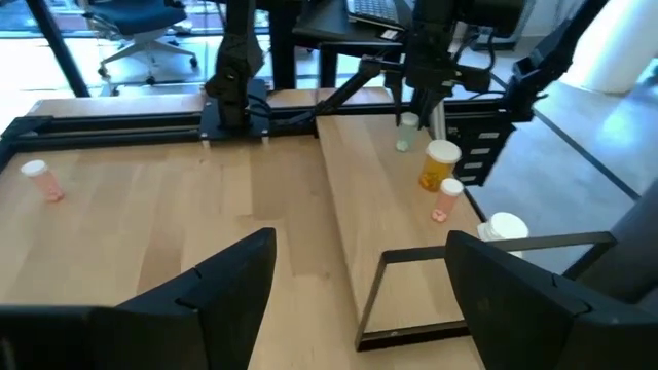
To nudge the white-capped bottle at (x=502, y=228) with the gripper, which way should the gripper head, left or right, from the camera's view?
right
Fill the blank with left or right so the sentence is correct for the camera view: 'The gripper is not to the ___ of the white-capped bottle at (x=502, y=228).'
right
